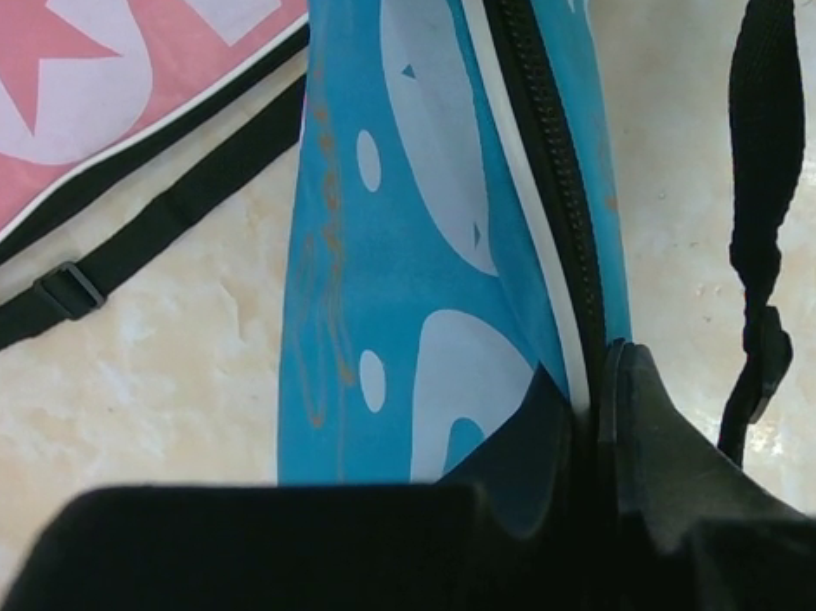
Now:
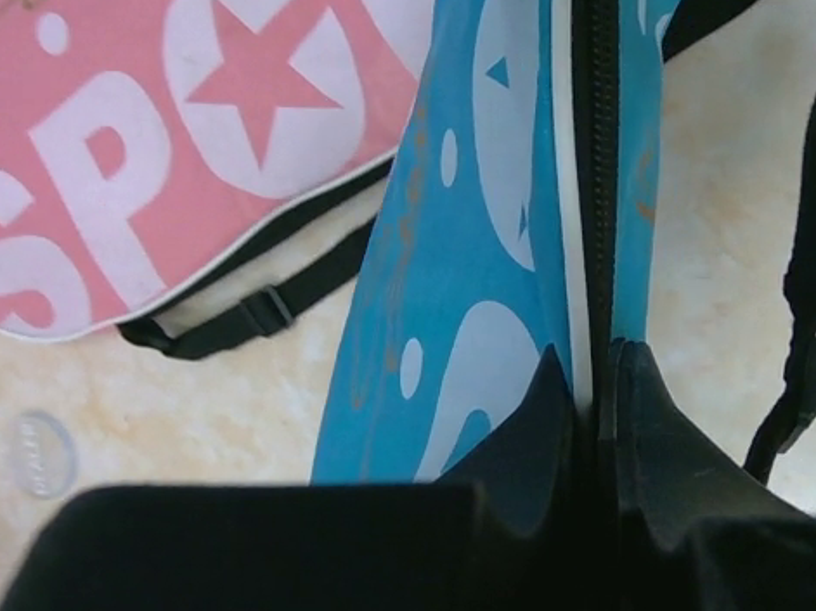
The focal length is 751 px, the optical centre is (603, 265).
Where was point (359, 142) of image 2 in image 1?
[149, 95]
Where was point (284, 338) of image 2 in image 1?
[96, 319]
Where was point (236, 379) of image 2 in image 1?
[45, 369]
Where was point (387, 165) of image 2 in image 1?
[195, 124]
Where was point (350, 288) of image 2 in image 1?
[165, 258]
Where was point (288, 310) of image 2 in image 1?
[96, 289]
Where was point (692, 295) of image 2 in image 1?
hidden
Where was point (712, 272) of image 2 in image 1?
hidden
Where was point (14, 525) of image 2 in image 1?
out of view
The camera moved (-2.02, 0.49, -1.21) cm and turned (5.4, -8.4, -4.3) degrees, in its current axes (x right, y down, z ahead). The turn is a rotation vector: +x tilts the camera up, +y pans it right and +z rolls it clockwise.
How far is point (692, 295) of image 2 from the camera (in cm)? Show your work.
In image 1: hidden, so can't triangulate
Estimated depth ≈ 31.1 cm
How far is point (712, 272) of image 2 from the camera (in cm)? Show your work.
In image 1: hidden, so can't triangulate
Estimated depth ≈ 30.8 cm
